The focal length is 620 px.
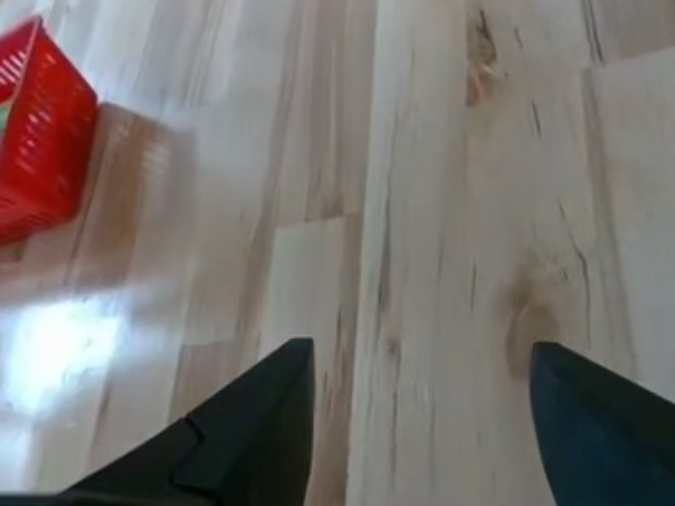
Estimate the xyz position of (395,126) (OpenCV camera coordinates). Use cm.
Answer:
(2.5, -5.4, 26.7)

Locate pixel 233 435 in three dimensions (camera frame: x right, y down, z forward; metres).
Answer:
(-0.012, 0.021, 0.071)

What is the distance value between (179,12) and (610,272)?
31.3 cm

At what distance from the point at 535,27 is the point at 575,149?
0.063 metres

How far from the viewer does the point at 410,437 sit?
0.206 meters

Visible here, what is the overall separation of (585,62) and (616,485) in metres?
0.196

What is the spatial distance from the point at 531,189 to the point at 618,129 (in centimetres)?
3.6

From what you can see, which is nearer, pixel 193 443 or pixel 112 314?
pixel 193 443

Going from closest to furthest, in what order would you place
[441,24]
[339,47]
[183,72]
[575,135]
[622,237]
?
1. [622,237]
2. [575,135]
3. [441,24]
4. [339,47]
5. [183,72]

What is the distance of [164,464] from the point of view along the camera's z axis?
0.213 feet

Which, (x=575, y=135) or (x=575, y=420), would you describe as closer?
(x=575, y=420)

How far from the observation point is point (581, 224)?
8.13 inches

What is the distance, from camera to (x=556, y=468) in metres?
0.092

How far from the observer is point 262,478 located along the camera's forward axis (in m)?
0.072

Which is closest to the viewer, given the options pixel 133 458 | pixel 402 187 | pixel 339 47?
pixel 133 458

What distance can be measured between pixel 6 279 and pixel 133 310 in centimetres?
11.5

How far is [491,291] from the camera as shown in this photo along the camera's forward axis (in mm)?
213

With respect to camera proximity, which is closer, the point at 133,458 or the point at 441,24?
the point at 133,458

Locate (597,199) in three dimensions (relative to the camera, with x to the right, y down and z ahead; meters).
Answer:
(0.088, -0.018, 0.208)

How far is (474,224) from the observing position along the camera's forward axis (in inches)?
8.96

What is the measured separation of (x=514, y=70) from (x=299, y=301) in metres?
0.126

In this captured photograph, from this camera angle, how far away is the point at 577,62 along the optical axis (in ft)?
0.766

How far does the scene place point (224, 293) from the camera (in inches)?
10.89
